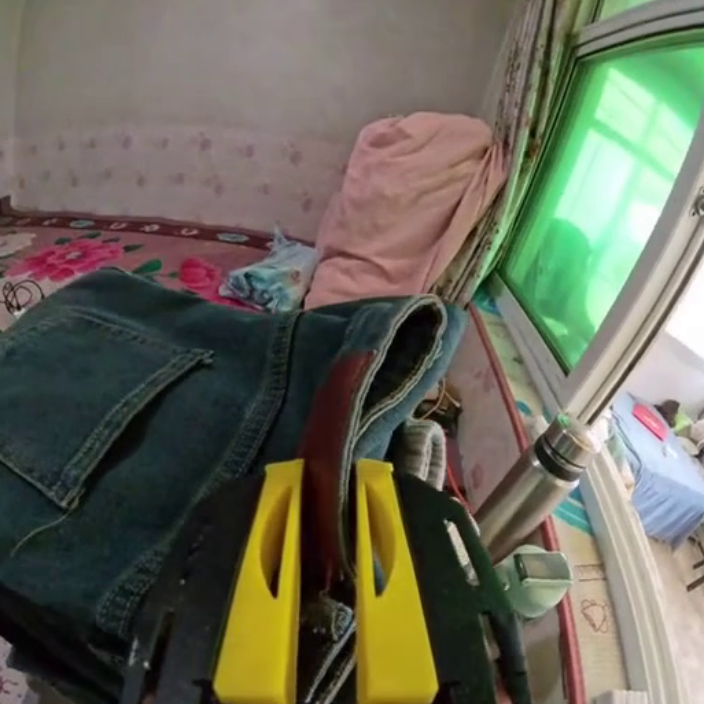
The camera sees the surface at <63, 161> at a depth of 7ft.
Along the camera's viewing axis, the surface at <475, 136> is 4ft out.
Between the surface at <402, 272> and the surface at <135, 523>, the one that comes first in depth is the surface at <135, 523>.
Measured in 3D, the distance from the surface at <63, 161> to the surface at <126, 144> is 2ft.
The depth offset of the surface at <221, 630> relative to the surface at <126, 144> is -7ft.
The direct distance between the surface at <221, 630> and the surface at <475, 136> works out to 5ft.
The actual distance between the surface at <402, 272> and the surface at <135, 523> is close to 5ft.
